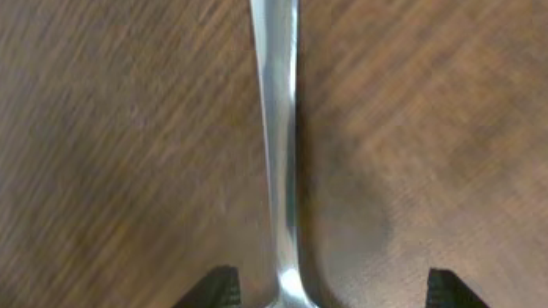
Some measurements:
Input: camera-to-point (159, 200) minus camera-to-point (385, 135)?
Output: Looks like 3.6 centimeters.
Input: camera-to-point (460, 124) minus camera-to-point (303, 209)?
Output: Looks like -2.5 centimeters.
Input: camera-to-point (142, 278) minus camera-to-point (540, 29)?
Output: Looks like 7.2 centimeters.
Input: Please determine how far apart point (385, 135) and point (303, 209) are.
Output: It's about 2.9 centimeters.
